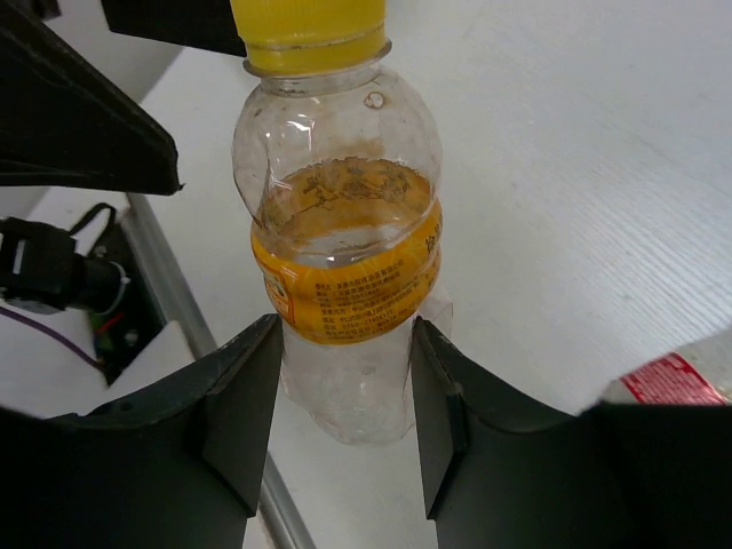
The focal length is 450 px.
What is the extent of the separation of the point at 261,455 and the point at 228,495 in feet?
0.10

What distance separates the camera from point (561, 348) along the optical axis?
0.30 meters

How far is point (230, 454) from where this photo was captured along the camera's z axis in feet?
0.31

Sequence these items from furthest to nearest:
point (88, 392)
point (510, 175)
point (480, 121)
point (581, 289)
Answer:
point (88, 392), point (480, 121), point (510, 175), point (581, 289)

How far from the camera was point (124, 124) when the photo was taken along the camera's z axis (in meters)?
0.10

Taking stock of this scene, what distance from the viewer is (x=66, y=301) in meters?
0.48

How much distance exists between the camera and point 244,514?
0.10m

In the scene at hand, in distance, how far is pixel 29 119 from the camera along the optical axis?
0.327ft

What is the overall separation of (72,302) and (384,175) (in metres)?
0.50

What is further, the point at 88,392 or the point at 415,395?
the point at 88,392

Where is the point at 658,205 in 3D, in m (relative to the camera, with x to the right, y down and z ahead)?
(0.196, -0.051, 0.298)

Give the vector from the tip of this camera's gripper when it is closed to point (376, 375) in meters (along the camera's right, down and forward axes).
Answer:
(0.010, 0.016, 0.006)

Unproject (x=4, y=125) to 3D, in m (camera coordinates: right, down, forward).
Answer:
(-0.083, -0.036, 0.101)

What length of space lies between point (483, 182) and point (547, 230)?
2.64 inches

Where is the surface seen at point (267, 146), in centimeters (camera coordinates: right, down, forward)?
(-2.4, -3.3, 10.9)

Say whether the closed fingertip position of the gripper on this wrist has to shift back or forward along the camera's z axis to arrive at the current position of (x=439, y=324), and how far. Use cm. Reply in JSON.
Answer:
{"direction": "forward", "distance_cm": 19.6}

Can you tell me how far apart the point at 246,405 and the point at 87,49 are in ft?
2.43

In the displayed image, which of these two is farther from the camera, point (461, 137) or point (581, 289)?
point (461, 137)

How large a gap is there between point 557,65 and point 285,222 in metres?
0.34

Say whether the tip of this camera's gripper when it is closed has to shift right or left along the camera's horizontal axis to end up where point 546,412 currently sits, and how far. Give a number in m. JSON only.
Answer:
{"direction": "right", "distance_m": 0.036}

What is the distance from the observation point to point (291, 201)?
4.37 inches

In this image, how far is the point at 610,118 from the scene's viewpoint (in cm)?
32.8

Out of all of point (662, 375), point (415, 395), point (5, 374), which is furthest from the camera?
point (5, 374)

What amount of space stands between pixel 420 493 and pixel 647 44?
37.1cm

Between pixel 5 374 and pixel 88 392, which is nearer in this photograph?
pixel 88 392

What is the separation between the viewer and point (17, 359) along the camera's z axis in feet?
2.09

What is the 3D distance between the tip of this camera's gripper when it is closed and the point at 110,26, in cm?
15.5
